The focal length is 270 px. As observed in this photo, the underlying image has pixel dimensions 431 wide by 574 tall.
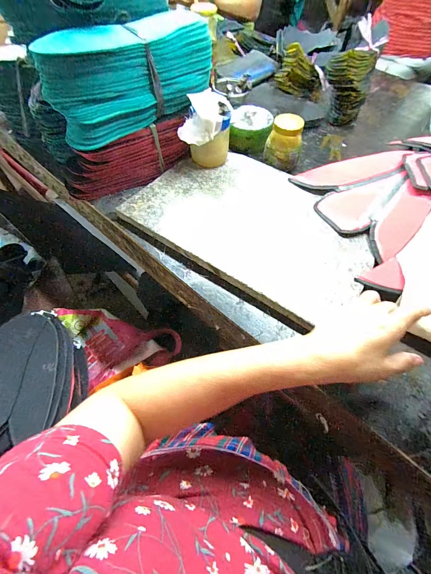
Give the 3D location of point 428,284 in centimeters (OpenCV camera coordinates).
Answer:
(29.4, -0.3, 37.0)

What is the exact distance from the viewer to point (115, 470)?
21.9 cm

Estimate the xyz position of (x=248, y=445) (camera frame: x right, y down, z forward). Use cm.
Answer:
(4.7, 22.9, 38.6)

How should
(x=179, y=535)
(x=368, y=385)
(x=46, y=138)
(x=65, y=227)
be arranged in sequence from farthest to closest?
(x=65, y=227) > (x=46, y=138) > (x=368, y=385) > (x=179, y=535)

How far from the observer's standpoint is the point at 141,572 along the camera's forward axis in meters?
0.173

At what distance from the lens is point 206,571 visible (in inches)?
8.04

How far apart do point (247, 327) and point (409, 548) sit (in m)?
0.980

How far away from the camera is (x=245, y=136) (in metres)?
0.566

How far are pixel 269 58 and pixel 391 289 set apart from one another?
0.856 m

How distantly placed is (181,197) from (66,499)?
0.432 m

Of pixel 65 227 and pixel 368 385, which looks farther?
pixel 65 227

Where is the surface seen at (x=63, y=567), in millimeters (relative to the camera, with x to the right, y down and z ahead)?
(-91, 169, 161)

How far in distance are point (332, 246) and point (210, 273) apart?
0.664 feet

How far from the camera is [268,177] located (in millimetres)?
520

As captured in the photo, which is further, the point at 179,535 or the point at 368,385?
the point at 368,385

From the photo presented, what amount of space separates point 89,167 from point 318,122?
56.4 cm

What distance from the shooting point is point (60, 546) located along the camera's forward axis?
16.0 centimetres

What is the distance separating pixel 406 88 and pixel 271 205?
706 mm

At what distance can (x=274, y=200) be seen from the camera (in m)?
0.490

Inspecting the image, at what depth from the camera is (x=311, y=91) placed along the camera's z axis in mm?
711

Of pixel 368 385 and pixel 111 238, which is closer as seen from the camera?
pixel 368 385

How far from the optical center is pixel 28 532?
0.147m

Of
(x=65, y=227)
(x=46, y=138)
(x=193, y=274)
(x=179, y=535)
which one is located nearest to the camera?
(x=179, y=535)
